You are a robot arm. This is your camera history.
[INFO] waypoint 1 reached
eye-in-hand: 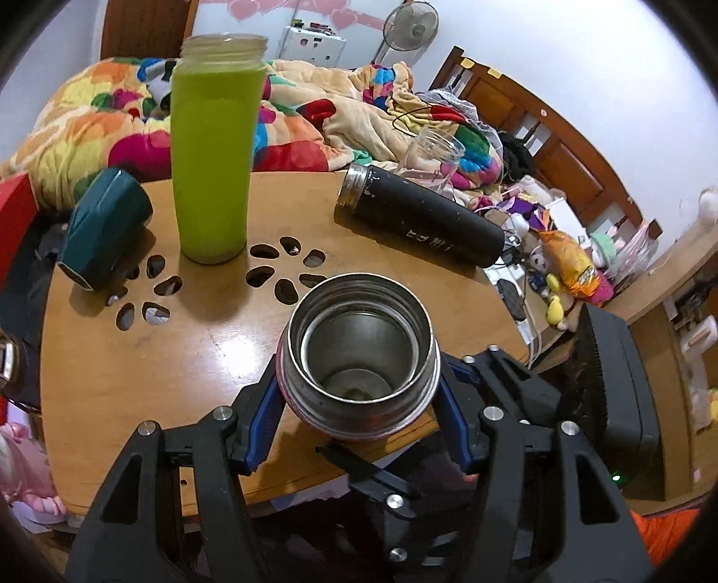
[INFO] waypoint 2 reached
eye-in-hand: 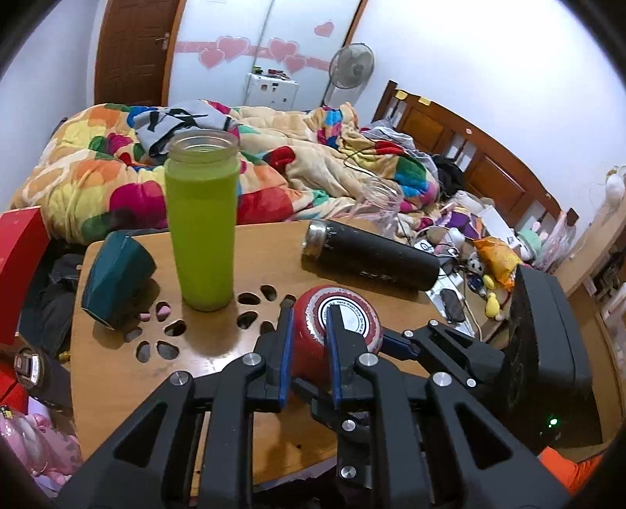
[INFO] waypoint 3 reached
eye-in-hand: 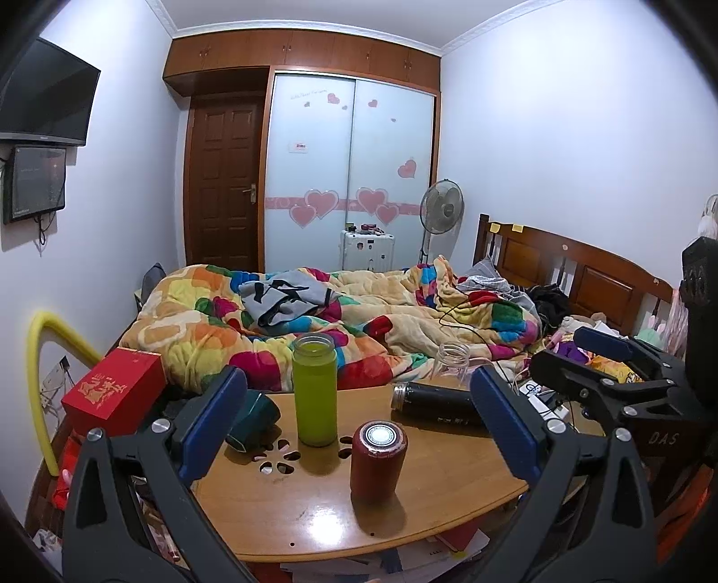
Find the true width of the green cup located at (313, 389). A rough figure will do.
I'd put it at 60 millimetres.

